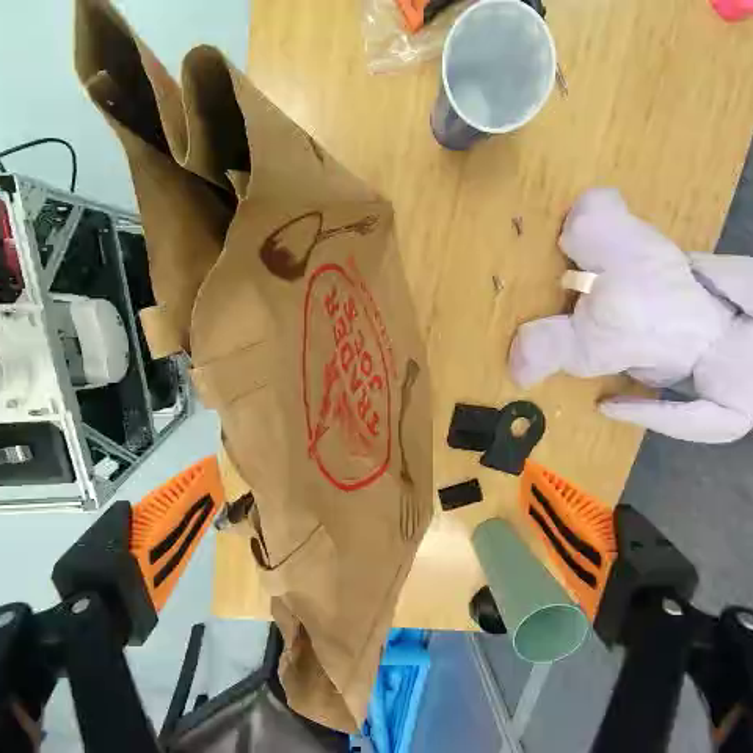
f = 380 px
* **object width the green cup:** 7.4 cm
